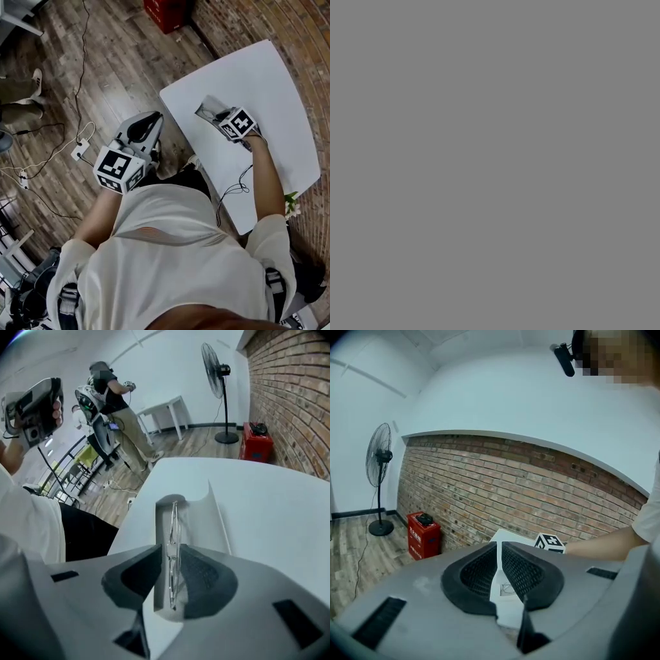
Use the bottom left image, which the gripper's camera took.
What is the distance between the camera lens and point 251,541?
0.525 feet

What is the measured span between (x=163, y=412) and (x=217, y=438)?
1.33 meters

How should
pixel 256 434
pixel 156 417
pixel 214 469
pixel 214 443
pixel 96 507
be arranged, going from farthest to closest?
pixel 156 417 → pixel 96 507 → pixel 214 443 → pixel 256 434 → pixel 214 469

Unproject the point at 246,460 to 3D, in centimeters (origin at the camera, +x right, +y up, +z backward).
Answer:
(64.9, 29.0, -61.4)

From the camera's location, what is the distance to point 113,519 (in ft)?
4.42

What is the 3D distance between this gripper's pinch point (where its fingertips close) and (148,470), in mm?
1640

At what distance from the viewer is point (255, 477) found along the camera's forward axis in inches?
9.14

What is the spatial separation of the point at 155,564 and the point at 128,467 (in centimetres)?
200.0

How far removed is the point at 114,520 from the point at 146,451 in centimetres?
114.5

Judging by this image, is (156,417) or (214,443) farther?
(156,417)

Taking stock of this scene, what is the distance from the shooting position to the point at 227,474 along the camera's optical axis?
0.27 metres

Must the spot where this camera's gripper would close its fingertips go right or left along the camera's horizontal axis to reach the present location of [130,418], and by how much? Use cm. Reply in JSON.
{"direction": "left", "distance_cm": 44.7}

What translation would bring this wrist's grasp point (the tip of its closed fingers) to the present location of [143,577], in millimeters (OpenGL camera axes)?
(-22, -20, 34)

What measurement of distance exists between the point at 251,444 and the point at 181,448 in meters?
1.24

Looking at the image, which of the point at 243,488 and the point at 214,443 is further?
the point at 214,443

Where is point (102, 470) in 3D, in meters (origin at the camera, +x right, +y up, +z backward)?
(-1.768, 0.692, -2.472)

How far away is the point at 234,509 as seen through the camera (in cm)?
21.4

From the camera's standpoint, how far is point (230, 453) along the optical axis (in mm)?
1155

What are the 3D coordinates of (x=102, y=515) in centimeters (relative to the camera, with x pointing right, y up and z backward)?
(-106.6, -33.8, -149.7)

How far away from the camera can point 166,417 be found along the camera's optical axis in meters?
1.89

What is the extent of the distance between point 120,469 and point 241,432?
8.352ft

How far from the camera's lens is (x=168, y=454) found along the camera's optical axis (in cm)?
163.1

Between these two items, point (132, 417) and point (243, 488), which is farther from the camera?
point (132, 417)

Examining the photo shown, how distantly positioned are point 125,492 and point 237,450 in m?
1.87

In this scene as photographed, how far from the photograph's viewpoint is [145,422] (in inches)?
84.19

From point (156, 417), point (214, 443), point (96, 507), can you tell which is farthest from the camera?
point (156, 417)

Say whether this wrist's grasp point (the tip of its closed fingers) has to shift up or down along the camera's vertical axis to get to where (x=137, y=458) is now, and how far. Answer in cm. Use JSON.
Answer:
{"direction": "up", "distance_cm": 64.2}
